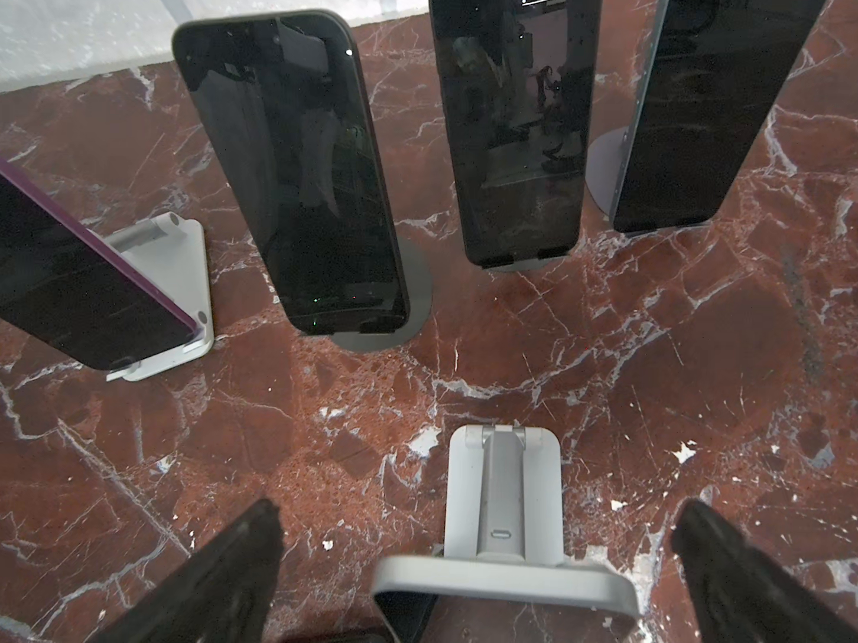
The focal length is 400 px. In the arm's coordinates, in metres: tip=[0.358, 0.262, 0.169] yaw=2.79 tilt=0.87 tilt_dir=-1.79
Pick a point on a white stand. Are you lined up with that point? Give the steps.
White stand: pixel (159, 245)
Where the gripper would land if it went straight down: (502, 493)
Error right in the picture ≈ -0.263 m
Error up in the picture ≈ 0.161 m
Picture right, in the arm's axes = (cos(yaw), sin(yaw)) = (cos(2.79), sin(2.79)) = (-0.939, 0.344)
Picture up, in the arm's axes = (-sin(yaw), cos(yaw)) = (-0.344, -0.939)
Move = error right × picture right + error up × picture up = -0.263 × (-0.939, 0.344) + 0.161 × (-0.344, -0.939) = (0.192, -0.242) m
Target = tip + move = (0.358, 0.262) + (0.192, -0.242) = (0.550, 0.020) m
Length of the move = √(0.192² + (-0.242)²) = 0.309 m
Lined up (within 0.02 m)? 0.309 ≥ 0.02, so no
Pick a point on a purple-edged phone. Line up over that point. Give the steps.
Purple-edged phone: pixel (5, 248)
Where the gripper would land if it went straight down: (502, 493)
Error right in the picture ≈ -0.237 m
Error up in the picture ≈ 0.106 m
Picture right, in the arm's axes = (cos(yaw), sin(yaw)) = (cos(2.79), sin(2.79)) = (-0.939, 0.344)
Picture up, in the arm's axes = (-sin(yaw), cos(yaw)) = (-0.344, -0.939)
Move = error right × picture right + error up × picture up = -0.237 × (-0.939, 0.344) + 0.106 × (-0.344, -0.939) = (0.186, -0.181) m
Target = tip + move = (0.358, 0.262) + (0.186, -0.181) = (0.544, 0.081) m
Length of the move = √(0.186² + (-0.181)²) = 0.260 m
Lined up already (within 0.02 m)? 0.260 ≥ 0.02, so no
